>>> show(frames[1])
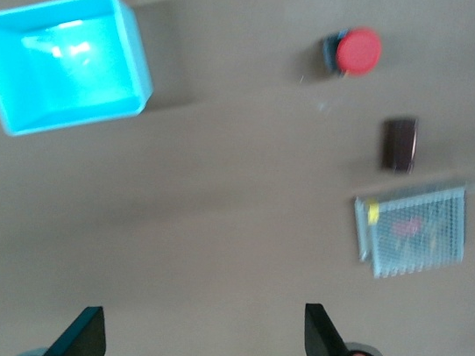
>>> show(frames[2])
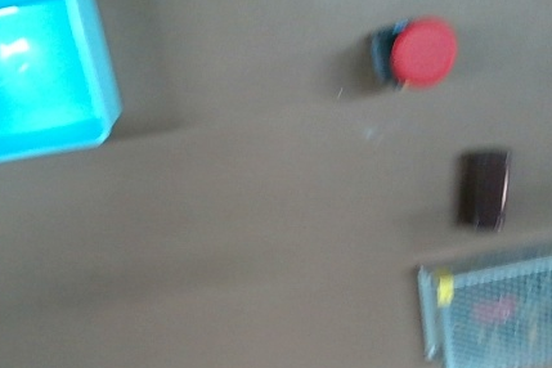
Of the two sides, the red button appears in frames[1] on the right.
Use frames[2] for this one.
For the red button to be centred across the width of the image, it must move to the left.
